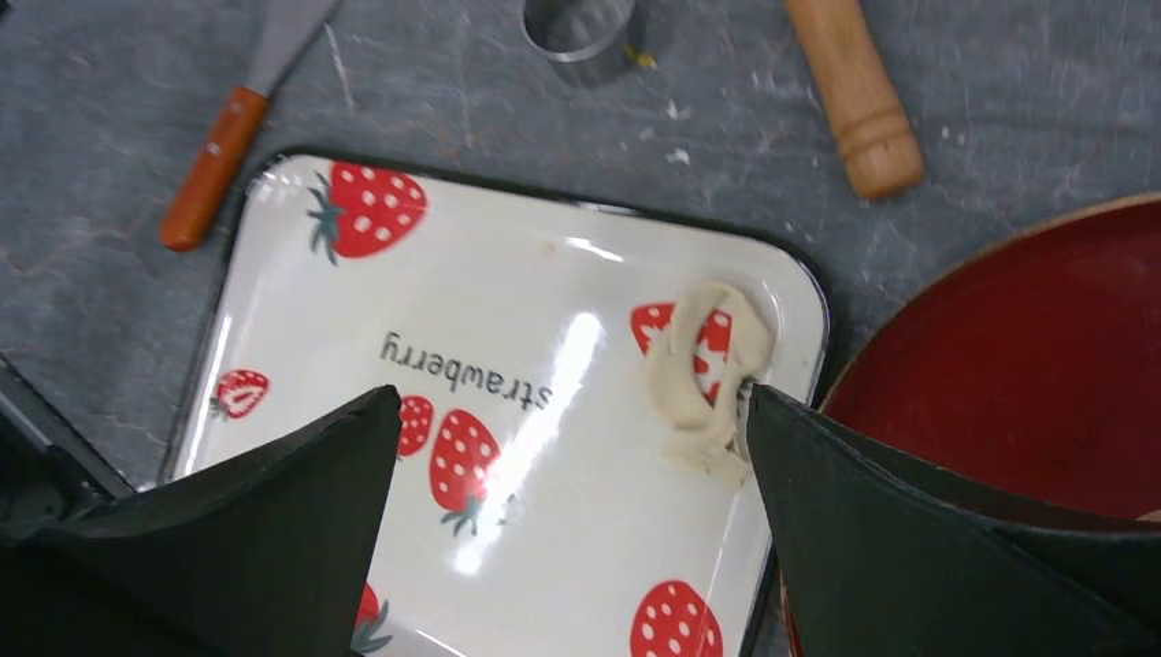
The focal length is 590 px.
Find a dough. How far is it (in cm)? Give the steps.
Pixel: (703, 438)
Edge pixels: (687, 465), (721, 283)
Apparent size = sqrt((721 - 687)**2 + (465 - 283)**2) = 185 px
True size ~ 8.6 cm
Distance = focal length * true size / apparent size = 590 * 8.6 / 185 = 27.4 cm
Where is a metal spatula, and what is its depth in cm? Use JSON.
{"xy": [292, 30], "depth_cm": 39.0}
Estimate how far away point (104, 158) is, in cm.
43.6
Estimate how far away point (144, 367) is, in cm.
40.2
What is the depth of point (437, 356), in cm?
32.7
